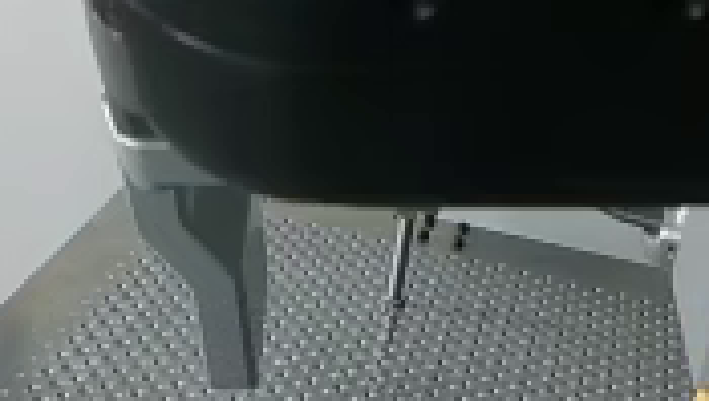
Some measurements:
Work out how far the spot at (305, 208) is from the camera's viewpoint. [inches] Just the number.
41.0
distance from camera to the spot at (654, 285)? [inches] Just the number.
39.5
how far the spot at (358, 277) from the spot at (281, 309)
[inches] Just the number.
3.3
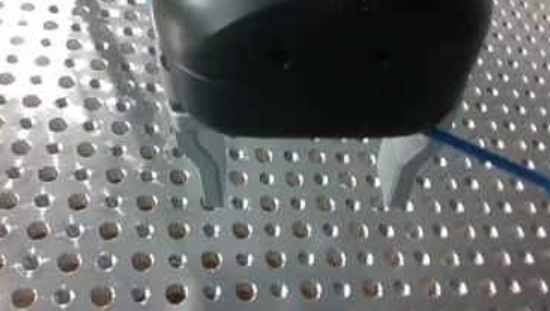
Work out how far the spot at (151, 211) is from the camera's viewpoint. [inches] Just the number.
8.1
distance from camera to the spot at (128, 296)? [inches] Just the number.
7.1
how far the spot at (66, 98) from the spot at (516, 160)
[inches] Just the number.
9.8
